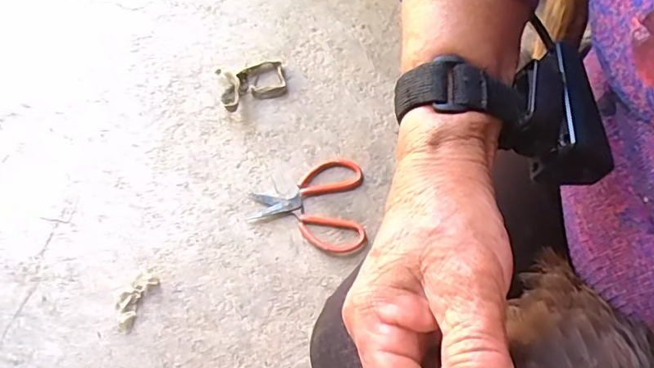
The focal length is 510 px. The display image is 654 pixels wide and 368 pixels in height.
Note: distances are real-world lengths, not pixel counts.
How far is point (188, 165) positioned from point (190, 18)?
0.811 ft

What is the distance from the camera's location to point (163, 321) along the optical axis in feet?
2.295

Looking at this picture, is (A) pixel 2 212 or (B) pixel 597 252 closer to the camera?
(B) pixel 597 252

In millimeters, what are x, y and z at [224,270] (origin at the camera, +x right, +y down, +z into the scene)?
(-144, 121, 723)

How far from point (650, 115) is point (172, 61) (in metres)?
0.722

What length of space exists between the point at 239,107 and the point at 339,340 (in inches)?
20.38

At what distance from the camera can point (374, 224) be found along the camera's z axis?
74.5 centimetres

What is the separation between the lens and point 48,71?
31.04 inches

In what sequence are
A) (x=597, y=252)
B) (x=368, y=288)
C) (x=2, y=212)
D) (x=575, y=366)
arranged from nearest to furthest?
(x=368, y=288) < (x=575, y=366) < (x=597, y=252) < (x=2, y=212)

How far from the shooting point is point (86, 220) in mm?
735

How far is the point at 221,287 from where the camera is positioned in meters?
0.717

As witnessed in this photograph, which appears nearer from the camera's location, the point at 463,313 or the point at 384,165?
the point at 463,313

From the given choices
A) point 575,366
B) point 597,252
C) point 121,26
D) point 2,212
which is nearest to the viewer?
point 575,366

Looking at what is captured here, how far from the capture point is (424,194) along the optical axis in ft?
0.717

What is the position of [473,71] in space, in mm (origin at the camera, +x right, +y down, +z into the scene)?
(68, -52, 238)

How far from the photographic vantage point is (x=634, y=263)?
10.37 inches

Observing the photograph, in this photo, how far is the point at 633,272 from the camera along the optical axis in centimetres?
26.7

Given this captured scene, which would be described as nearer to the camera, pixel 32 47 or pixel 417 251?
pixel 417 251

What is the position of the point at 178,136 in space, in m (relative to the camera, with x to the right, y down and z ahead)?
(-0.223, -0.071, 0.772)

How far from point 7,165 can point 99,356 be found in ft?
1.005

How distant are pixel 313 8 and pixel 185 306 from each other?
50.5 centimetres

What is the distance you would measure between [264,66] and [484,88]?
1.965 ft

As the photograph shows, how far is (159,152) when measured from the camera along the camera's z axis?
0.766 m
